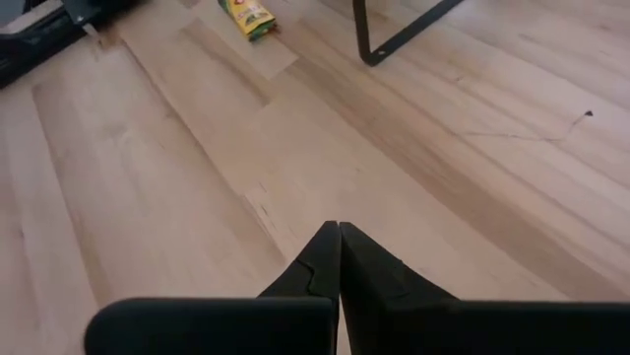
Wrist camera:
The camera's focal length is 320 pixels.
1. Give the depth of the spot at (307, 47) relative to the camera.
The image puts the spot at (307, 47) at a depth of 13.2 in.
2. Is the spot at (45, 152) less than 9 in from the camera?
no
3. How far is the spot at (424, 158) from me, looking through this camera?
Relative to the camera, the spot at (424, 158) sits at a depth of 9.6 in.
4. When you look at this picture and think about how far things are from the camera, which would you say is nearer, the spot at (189, 222) or the spot at (293, 18)?
Weighing the spot at (189, 222) against the spot at (293, 18) for camera distance, the nearer is the spot at (189, 222).
5. The spot at (176, 130) closer than 30 in to the lens?
yes
6. Depth to the spot at (189, 302), please.
The distance from the camera to the spot at (189, 302) comes out to 1.4 in.
